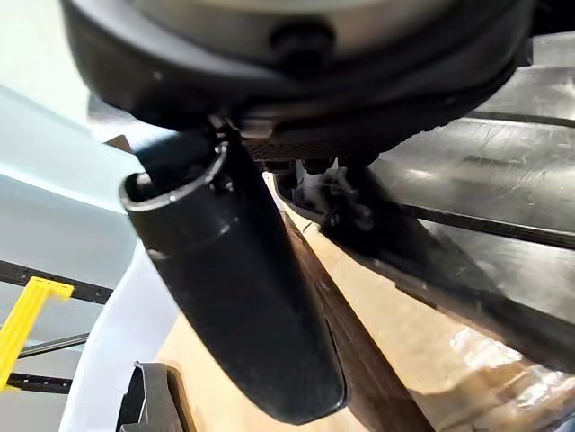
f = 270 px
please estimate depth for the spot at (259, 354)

6.5 cm

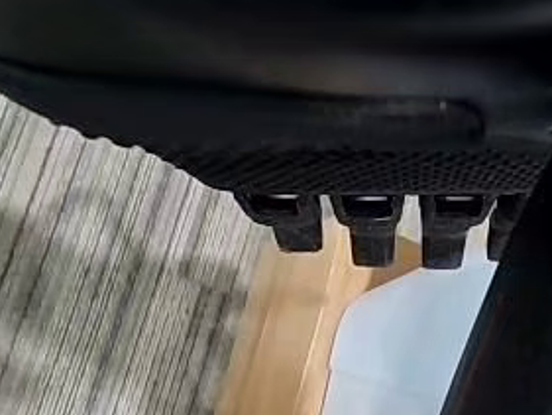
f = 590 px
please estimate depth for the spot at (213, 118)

7.1 cm

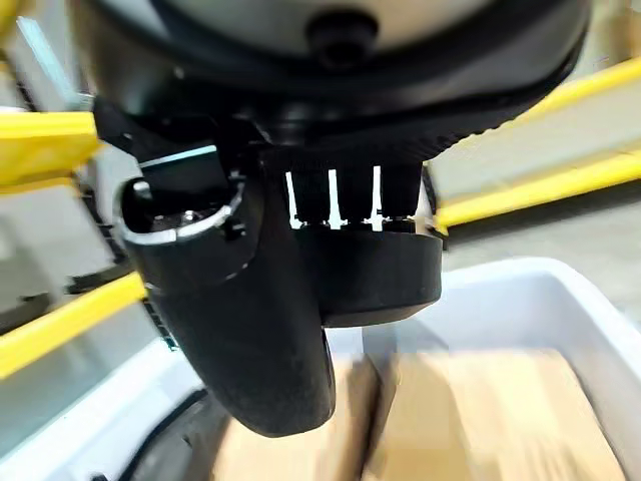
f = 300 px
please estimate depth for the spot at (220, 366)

6.7 cm

